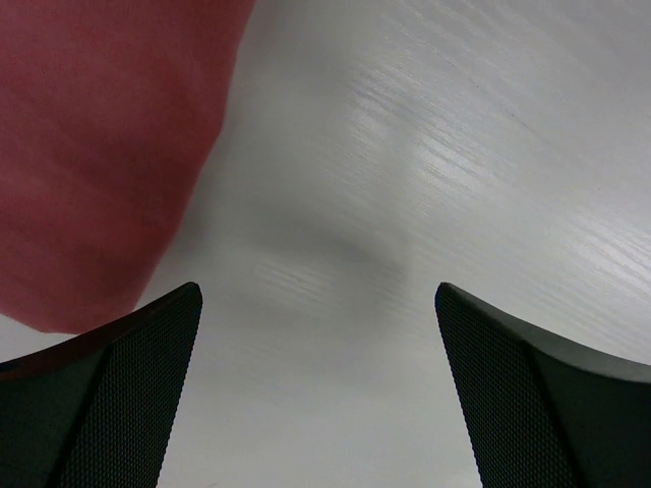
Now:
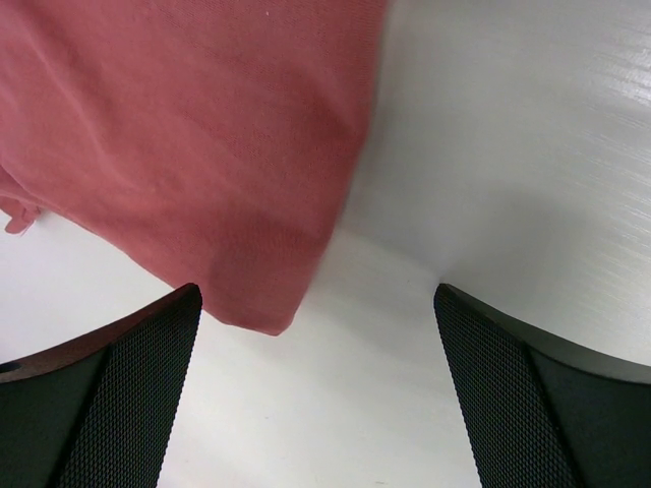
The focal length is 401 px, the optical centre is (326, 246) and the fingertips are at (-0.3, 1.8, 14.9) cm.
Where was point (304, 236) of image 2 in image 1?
[151, 226]
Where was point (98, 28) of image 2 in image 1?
out of view
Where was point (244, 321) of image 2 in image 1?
[74, 326]
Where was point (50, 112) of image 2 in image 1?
out of view
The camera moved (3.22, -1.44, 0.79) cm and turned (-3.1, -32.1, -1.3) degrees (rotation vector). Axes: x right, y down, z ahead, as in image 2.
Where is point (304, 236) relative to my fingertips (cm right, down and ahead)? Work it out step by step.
In image 1: (151, 226)
Lens distortion: small
Without the rotation = (151, 226) rotated by (3.1, 32.1, 1.3) degrees = (387, 205)
Parallax in x = 387 - 304 = 83 px
Pixels from centre = 387 - 326 = 61 px
Depth = (focal length * move right - pixels from centre * move ahead) / parallax = (401 * 3.22 - 61 * 0.79) / 83 = (1291.22 - 48.19) / 83 = 1243.03 / 83 = 15.0 cm
Right of the camera = (x - centre x) * depth / focal length = (304 - 326) * 15.0 / 401 = -0.8 cm
Down from the camera = (y - centre y) * depth / focal length = (236 - 246) * 15.0 / 401 = -0.4 cm
From the fingertips = (right, down, depth) - fingertips = (-0.8, -0.4, 15.0) - (-0.3, 1.8, 14.9) = (-0.5, -2.2, 0.1) cm
Is that point where the fingertips would close? no
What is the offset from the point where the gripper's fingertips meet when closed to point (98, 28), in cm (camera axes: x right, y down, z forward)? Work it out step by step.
In image 1: out of view, so can't triangulate
Depth by eye: about 14.7 cm
Right of the camera: about -8.5 cm
Down from the camera: about -8.1 cm
From the fingertips = (right, down, depth) - fingertips = (-8.5, -8.1, 14.7) - (-0.3, 1.8, 14.9) = (-8.2, -9.9, -0.2) cm
Is that point where the fingertips would close? no
